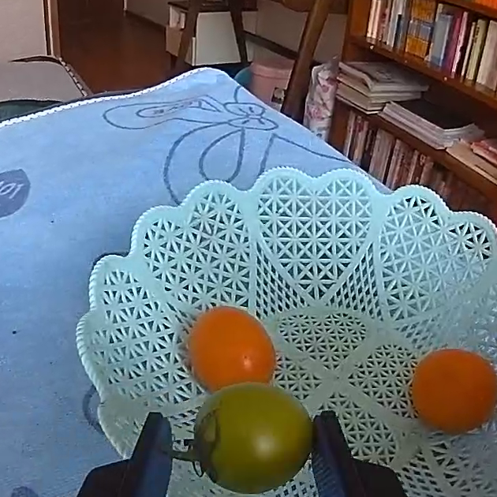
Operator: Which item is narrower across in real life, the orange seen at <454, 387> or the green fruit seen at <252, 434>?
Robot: green fruit
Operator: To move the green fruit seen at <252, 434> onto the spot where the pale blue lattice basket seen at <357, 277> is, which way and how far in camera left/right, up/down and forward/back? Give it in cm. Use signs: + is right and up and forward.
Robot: (+6.3, +4.3, +16.5)
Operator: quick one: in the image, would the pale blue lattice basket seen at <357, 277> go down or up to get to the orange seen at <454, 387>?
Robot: down
